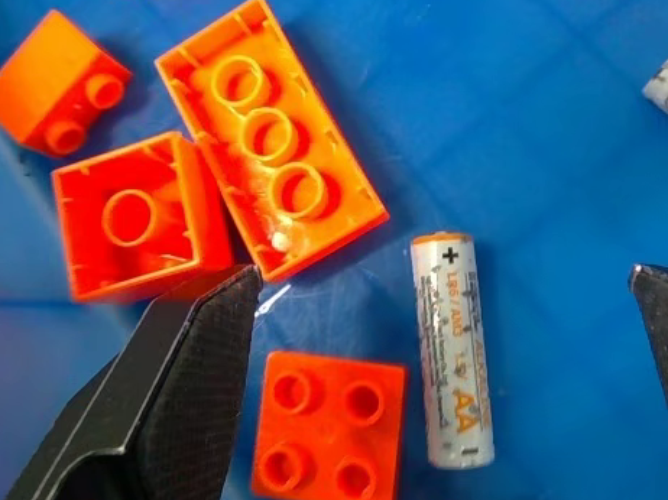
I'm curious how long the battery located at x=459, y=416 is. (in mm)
51 mm
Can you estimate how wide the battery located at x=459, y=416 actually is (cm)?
1.4 cm
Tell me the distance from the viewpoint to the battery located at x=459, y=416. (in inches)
4.8 in
